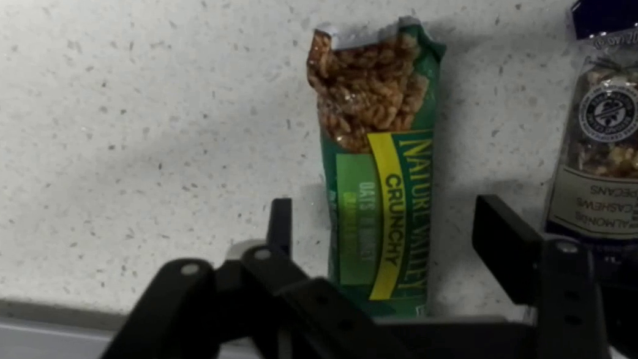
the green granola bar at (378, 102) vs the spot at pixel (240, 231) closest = The green granola bar at (378, 102)
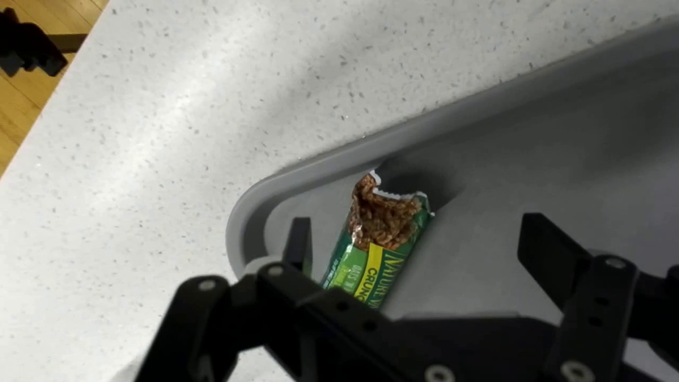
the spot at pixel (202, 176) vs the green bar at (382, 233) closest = The green bar at (382, 233)
